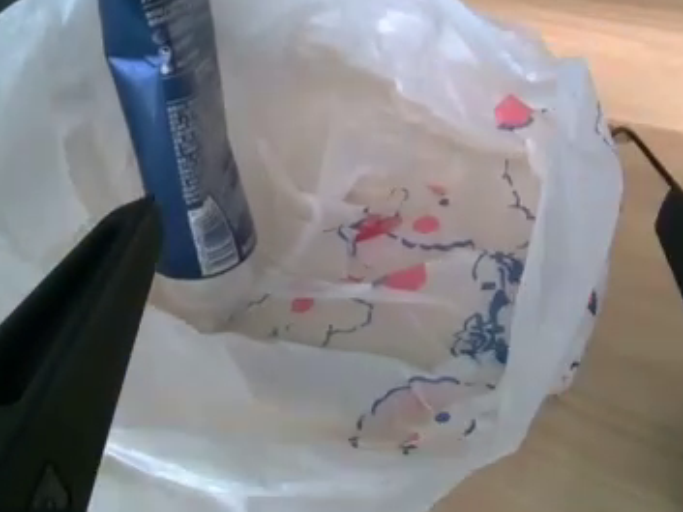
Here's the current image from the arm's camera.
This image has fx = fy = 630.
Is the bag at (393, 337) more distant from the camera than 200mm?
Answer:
yes
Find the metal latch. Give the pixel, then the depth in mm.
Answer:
not in the image
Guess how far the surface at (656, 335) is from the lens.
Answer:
around 314mm
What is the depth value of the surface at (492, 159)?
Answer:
around 374mm
